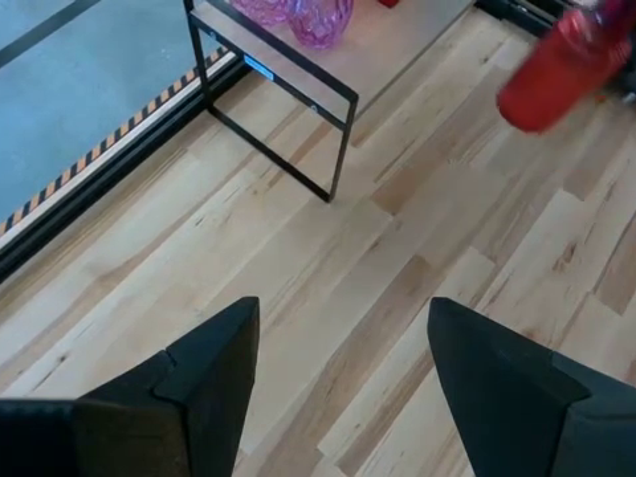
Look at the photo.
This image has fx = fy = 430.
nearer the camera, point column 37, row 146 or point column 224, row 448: Point column 224, row 448.
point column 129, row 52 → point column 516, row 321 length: 173.0 cm.
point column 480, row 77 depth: 60.0 cm.
